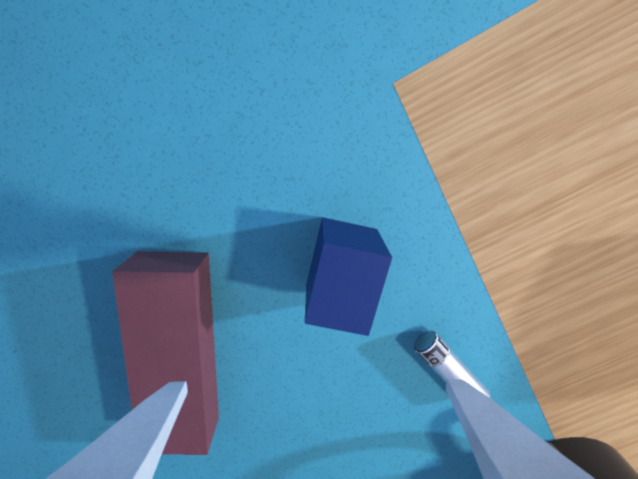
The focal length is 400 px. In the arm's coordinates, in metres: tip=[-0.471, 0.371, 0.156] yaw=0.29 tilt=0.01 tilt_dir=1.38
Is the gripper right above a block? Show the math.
Block: at (346, 276)
Going straight down, the gripper lands at: (316, 295)
Error right in the picture ~ 0.012 m
Error up in the picture ~ 0.008 m
Picture right, in the arm's axes = (cos(yaw), sin(yaw)) = (cos(0.29), sin(0.29)) = (0.958, 0.286)
Picture up, in the arm's axes = (-sin(yaw), cos(yaw)) = (-0.286, 0.958)
Move = error right * picture right + error up * picture up = 0.012 * (0.958, 0.286) + 0.008 * (-0.286, 0.958) = (0.009, 0.011) m
Target = tip + move = (-0.471, 0.371) + (0.009, 0.011) = (-0.462, 0.382) m
Distance to move = sqrt(0.009**2 + 0.011**2) = 0.014 m
Lined up (within 0.02 m)? 0.014 < 0.02, so yes
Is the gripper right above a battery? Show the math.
Battery: at (445, 360)
Going straight down, the gripper lands at: (316, 295)
Error right in the picture ~ 0.067 m
Error up in the picture ~ -0.051 m
Picture right, in the arm's axes = (cos(yaw), sin(yaw)) = (cos(0.29), sin(0.29)) = (0.958, 0.286)
Picture up, in the arm's axes = (-sin(yaw), cos(yaw)) = (-0.286, 0.958)
Move = error right * picture right + error up * picture up = 0.067 * (0.958, 0.286) + (-0.051) * (-0.286, 0.958) = (0.079, -0.030) m
Target = tip + move = (-0.471, 0.371) + (0.079, -0.030) = (-0.392, 0.341) m
Distance to move = sqrt(0.079**2 + (-0.030)**2) = 0.085 m
Lined up (within 0.02 m)? 0.085 >= 0.02, so no
